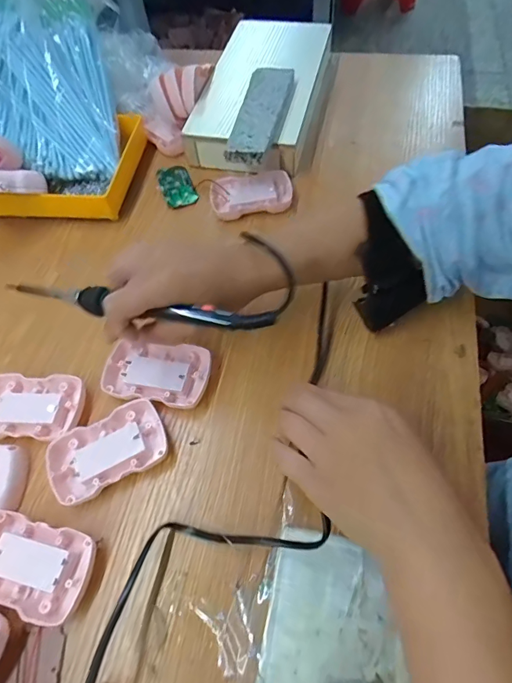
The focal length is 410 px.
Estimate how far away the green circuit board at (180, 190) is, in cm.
48.8
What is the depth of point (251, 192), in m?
0.451
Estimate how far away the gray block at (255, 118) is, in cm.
45.7
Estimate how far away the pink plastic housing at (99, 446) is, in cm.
31.8
